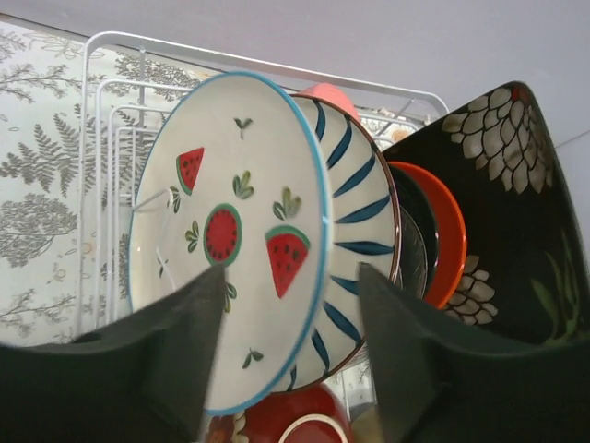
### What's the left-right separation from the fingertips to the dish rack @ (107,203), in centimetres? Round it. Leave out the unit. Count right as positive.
-16

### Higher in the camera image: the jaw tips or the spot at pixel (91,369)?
the jaw tips

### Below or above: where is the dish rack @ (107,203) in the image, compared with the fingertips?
above

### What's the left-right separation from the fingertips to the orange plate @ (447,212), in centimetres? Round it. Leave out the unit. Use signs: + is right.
+12

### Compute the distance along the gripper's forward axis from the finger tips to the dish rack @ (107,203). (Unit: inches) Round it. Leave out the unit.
5

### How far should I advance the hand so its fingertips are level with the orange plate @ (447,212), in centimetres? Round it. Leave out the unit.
11

